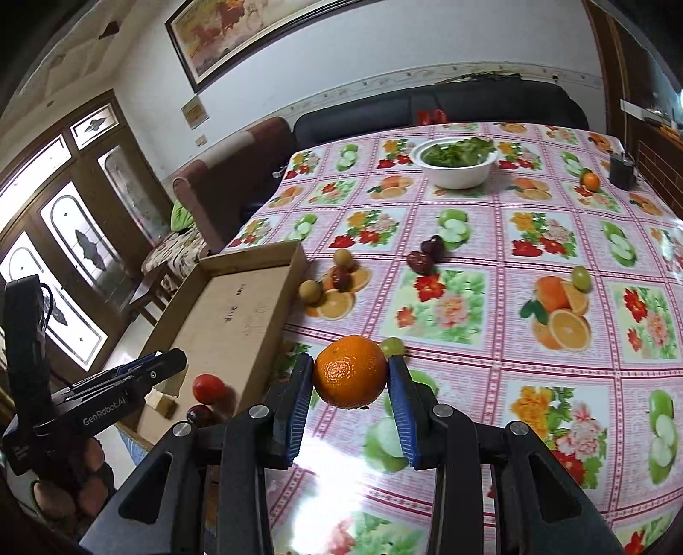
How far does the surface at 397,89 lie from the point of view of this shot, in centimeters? 127.0 cm
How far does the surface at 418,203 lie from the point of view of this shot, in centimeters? 37.9 cm
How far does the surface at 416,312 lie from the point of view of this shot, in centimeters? 25.0 cm
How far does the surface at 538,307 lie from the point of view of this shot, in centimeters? 20.3 cm
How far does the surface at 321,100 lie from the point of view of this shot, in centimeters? 149.3 cm
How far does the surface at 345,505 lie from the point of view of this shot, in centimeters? 14.3 cm
